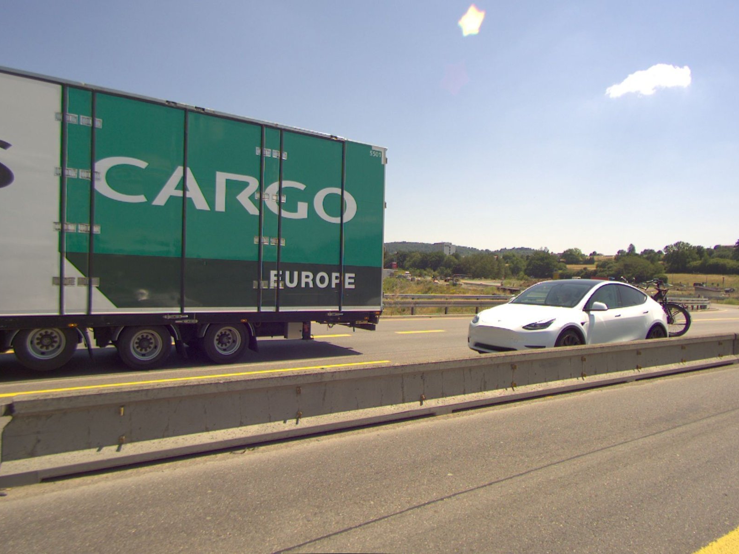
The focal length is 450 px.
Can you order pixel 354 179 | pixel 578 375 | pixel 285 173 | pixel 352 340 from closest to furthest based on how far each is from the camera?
pixel 578 375 → pixel 285 173 → pixel 354 179 → pixel 352 340

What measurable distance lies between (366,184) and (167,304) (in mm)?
4372

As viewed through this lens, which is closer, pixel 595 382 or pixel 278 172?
pixel 595 382

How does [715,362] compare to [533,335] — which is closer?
[533,335]

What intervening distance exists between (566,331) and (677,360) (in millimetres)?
2139

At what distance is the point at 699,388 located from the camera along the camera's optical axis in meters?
6.77

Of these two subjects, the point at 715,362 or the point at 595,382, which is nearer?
the point at 595,382

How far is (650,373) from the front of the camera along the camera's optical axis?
7.71 meters

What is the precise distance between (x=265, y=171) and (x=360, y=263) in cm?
253

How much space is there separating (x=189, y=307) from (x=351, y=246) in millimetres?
3280

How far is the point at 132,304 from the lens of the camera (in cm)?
678

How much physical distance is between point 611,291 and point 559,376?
389 cm

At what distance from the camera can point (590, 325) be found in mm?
8457

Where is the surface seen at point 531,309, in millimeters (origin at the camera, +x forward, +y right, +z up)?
(8581, 2979, -574)

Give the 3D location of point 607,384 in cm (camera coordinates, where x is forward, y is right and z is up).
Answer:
(682, 345, -151)

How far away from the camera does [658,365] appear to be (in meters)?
7.97

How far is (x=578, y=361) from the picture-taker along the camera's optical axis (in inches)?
267

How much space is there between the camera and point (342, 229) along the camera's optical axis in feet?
28.9

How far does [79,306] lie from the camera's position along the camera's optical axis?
6.39 meters

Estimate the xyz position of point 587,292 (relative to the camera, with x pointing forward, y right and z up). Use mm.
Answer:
(8696, 4044, -273)

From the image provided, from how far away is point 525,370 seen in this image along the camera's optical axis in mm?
6122

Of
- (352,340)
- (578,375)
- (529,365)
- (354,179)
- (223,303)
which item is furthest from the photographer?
(352,340)

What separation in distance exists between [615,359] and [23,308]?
874cm
